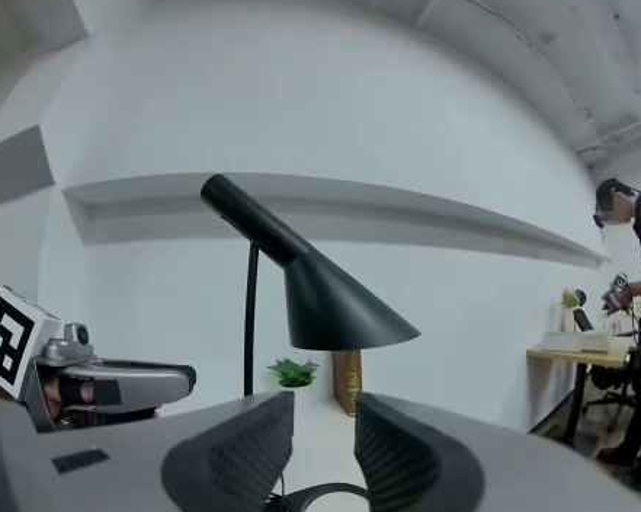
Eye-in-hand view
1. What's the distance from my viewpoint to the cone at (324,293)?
~22.1 centimeters
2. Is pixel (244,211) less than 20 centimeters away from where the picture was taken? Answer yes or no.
no
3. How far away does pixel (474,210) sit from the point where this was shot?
~92.0 centimeters
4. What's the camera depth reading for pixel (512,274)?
~109.6 centimeters
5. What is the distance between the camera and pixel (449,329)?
~88.5 centimeters
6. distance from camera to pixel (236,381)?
~62.3 centimeters
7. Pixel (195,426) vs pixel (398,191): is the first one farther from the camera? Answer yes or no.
no
